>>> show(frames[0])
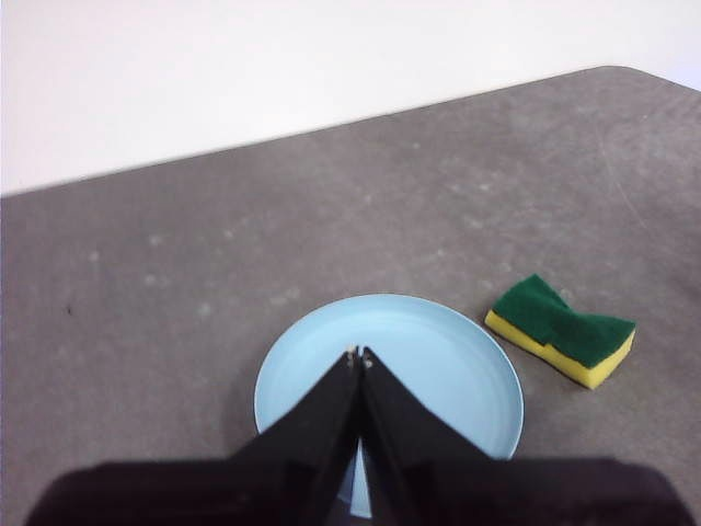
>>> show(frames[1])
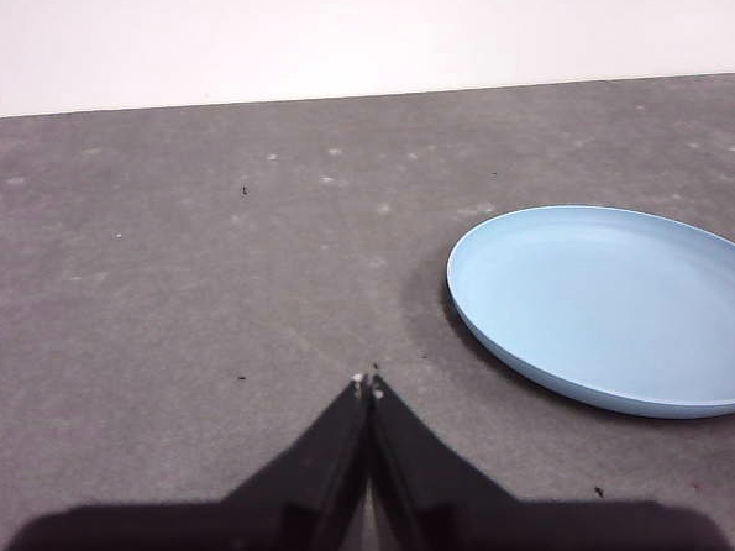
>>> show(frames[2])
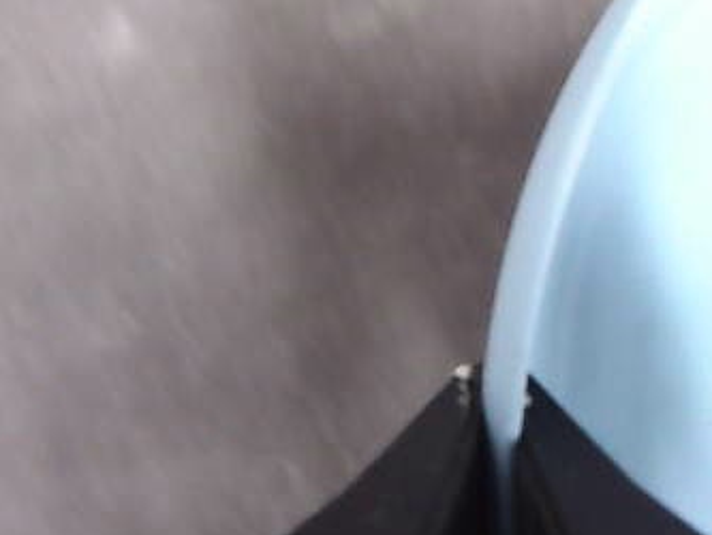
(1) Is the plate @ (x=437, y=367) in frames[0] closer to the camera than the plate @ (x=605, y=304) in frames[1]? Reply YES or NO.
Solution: NO.
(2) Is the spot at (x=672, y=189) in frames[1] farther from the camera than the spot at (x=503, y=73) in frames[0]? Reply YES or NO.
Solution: NO.
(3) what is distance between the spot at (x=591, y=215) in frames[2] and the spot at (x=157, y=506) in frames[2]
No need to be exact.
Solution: Roughly 17 centimetres.
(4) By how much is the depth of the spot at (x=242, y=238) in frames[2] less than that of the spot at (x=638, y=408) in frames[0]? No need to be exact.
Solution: 11 centimetres.
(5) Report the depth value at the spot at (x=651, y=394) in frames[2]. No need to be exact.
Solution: Roughly 16 centimetres.
